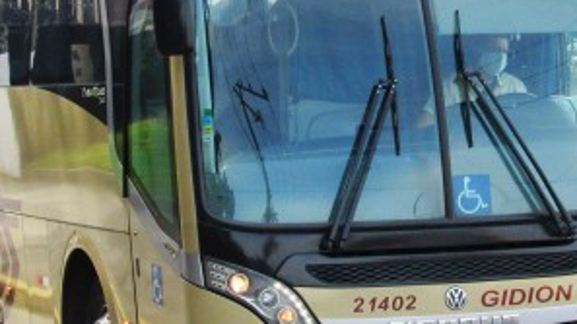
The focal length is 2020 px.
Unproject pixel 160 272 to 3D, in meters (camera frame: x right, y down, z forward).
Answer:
(-0.61, 0.53, 9.58)

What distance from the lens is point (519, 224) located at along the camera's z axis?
368 inches

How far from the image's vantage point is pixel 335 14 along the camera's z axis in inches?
375

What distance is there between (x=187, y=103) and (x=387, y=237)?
1.11m

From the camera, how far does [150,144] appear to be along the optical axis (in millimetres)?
9823

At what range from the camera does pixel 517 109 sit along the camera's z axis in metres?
9.57

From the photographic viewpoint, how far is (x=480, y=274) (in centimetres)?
924

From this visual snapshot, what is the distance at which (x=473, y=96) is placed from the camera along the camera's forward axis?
9.48 m

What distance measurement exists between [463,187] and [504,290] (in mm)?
507

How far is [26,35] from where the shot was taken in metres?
12.4

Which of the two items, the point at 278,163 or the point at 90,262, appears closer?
the point at 278,163

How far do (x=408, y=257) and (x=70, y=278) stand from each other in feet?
9.52

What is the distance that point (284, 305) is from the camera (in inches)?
354

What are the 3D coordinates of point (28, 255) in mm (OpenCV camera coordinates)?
(-1576, 565, 12232)

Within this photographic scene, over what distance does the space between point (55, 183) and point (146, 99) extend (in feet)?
6.08

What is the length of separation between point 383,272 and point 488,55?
4.10ft

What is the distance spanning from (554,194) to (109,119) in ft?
8.01

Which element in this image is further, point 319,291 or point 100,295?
point 100,295

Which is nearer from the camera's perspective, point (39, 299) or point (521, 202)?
point (521, 202)

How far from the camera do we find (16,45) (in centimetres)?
1262

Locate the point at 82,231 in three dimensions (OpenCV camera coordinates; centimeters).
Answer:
(-112, 38, 1102)
